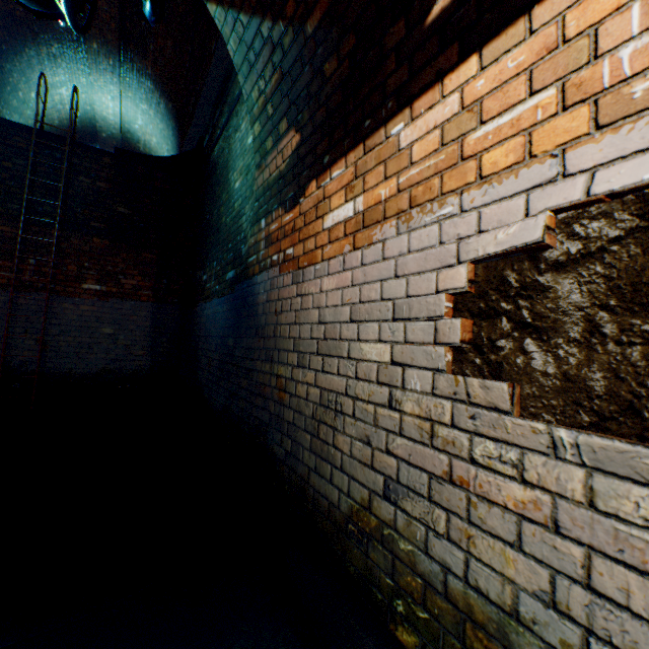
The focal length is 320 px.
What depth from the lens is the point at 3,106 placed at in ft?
30.2

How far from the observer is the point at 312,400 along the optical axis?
75.1 inches

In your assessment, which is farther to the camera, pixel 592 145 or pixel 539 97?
pixel 539 97

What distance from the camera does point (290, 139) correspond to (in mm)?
2287

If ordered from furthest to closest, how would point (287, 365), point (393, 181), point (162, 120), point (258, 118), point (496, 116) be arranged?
point (162, 120), point (258, 118), point (287, 365), point (393, 181), point (496, 116)

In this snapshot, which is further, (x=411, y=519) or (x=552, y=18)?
(x=411, y=519)

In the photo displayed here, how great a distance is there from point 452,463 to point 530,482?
25 centimetres

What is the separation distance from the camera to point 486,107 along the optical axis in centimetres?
108

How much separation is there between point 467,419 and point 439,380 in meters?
0.16

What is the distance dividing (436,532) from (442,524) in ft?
0.15

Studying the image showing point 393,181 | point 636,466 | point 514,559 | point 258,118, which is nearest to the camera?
point 636,466

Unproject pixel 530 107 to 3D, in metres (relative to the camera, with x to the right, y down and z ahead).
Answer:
(0.61, -0.64, 0.95)

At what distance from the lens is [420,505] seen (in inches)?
46.8

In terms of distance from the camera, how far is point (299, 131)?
2172mm

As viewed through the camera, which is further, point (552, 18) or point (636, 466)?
point (552, 18)

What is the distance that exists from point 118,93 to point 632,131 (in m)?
14.8

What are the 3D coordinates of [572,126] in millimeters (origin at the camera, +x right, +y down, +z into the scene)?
(659, -527, 862)

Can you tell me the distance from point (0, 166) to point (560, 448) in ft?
25.4

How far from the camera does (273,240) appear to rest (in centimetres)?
261

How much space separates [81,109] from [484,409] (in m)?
16.6

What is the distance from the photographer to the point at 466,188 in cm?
112

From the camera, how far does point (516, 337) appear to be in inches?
37.2

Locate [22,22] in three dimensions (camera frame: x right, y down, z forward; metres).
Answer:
(-7.55, -7.55, 8.12)
